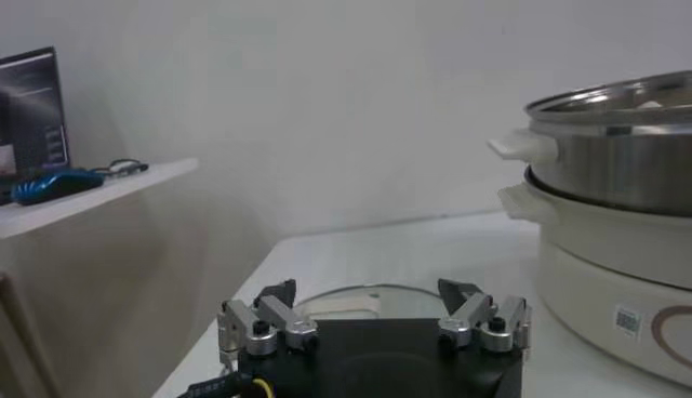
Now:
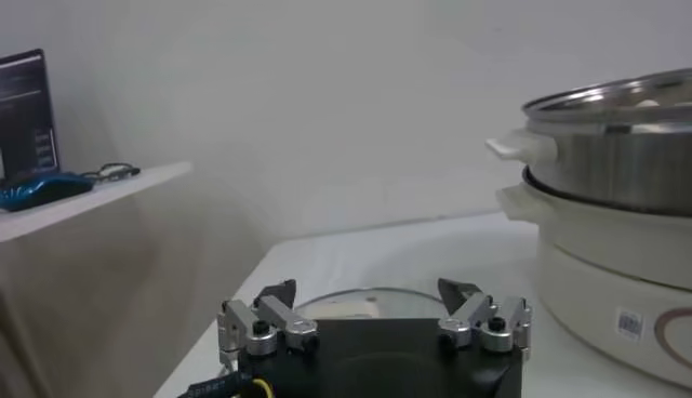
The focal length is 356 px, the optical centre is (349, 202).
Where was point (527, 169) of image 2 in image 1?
[529, 168]
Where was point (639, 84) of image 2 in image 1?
[642, 86]
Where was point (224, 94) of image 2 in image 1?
[231, 92]
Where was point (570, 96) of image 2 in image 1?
[573, 97]
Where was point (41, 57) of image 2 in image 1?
[52, 55]
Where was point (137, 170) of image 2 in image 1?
[146, 166]
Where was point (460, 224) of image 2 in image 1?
[463, 223]
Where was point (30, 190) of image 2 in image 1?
[43, 185]
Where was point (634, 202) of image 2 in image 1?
[633, 202]
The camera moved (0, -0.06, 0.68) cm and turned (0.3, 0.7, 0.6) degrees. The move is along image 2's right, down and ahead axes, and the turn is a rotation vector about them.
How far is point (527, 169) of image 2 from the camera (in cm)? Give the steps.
In image 1: (529, 168)
Lens distortion: small
Without the rotation = (529, 168) rotated by (-0.3, -0.7, -0.6) degrees = (523, 168)
Shift in x = 523 - 527 = -4 px, too small to triangulate
Estimated depth ≈ 36.2 cm
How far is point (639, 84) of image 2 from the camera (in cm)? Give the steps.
In image 1: (642, 86)
Lens distortion: small
Without the rotation = (642, 86) rotated by (-0.3, -0.7, -0.6) degrees = (633, 86)
Shift in x = 633 - 639 = -6 px, too small to triangulate
Estimated depth ≈ 40.9 cm
